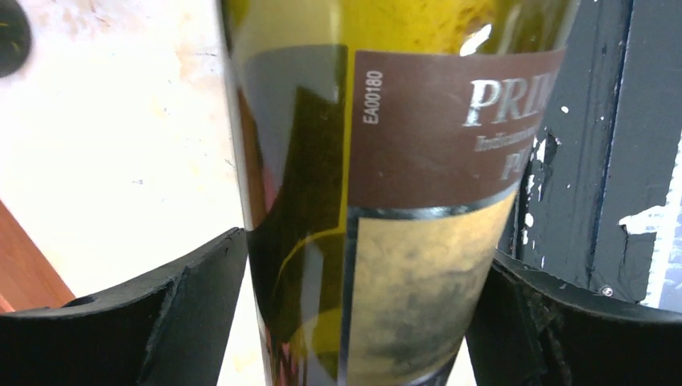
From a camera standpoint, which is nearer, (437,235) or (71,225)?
(437,235)

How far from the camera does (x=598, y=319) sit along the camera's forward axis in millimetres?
61

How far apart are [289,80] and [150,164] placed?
0.283 meters

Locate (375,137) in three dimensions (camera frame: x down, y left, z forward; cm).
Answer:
(-0.9, -0.5, 5.7)

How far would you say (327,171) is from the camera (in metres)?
0.062

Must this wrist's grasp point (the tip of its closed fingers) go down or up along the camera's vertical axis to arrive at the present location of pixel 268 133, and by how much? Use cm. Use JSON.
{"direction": "up", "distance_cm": 3.1}

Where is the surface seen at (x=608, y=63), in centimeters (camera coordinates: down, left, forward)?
(-10.0, -20.3, 26.6)

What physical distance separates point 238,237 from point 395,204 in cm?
9.2

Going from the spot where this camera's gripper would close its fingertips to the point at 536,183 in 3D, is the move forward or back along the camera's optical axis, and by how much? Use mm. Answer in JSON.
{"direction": "forward", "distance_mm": 143}

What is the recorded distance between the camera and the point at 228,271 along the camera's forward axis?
0.125m

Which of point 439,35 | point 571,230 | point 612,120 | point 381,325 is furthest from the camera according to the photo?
point 571,230

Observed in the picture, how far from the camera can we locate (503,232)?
1.007 ft

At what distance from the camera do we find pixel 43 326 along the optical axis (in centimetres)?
4.9

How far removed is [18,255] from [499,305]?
1.246ft

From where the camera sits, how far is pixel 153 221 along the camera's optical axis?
0.306m

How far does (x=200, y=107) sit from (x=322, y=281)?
0.250 meters

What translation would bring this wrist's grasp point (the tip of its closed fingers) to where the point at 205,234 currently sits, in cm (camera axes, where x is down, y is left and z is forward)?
(1.8, 12.6, 15.9)

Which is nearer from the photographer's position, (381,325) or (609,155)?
(381,325)

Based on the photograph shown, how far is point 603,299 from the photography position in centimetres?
7.7

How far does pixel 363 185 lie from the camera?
6.2 centimetres

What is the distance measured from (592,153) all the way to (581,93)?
0.167 feet

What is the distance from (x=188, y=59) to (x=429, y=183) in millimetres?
273

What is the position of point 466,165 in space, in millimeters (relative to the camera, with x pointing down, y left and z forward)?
(-5, -21, 60)

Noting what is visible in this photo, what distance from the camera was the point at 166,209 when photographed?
0.303m

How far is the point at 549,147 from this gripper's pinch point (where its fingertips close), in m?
0.223

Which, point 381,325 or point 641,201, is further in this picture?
point 641,201

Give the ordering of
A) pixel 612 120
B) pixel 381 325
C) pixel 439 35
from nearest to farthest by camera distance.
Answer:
pixel 439 35 → pixel 381 325 → pixel 612 120
